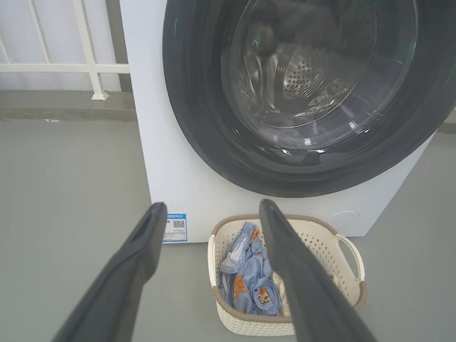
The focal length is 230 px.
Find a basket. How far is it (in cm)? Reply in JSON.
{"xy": [316, 232], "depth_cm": 53.4}
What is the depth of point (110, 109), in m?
0.97
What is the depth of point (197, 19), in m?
0.29
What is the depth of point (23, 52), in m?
0.89
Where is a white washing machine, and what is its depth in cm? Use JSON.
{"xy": [299, 91], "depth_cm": 44.8}
